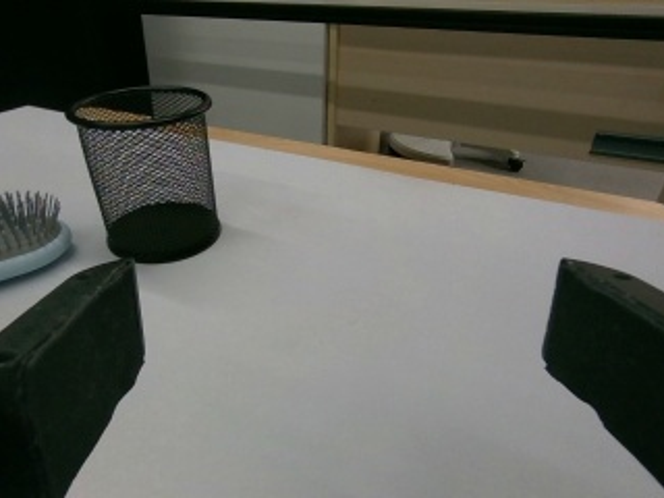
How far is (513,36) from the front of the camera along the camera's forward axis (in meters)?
1.238

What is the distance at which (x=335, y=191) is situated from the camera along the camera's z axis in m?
0.404

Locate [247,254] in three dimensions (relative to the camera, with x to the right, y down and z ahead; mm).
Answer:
(-59, 4, 312)

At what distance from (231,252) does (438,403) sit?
0.172 m

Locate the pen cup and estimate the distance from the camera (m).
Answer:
(146,173), 0.266 m

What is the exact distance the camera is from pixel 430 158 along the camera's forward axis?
194.7 cm

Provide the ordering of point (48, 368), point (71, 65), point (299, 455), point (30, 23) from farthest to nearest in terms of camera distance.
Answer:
point (71, 65) > point (30, 23) > point (299, 455) > point (48, 368)

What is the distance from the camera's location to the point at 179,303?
0.263 meters

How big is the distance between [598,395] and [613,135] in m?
1.409

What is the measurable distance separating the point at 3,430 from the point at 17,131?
1.990 ft

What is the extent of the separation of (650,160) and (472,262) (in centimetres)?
122.5

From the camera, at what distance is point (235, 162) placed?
0.459 meters

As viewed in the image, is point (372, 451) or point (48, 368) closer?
point (48, 368)

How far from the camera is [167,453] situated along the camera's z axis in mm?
180

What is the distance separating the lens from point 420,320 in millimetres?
260

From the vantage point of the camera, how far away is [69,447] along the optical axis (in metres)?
0.064

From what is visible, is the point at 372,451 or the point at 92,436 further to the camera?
the point at 372,451

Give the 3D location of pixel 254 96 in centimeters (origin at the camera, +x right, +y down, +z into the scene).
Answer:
(-28.1, -54.9, 160.7)
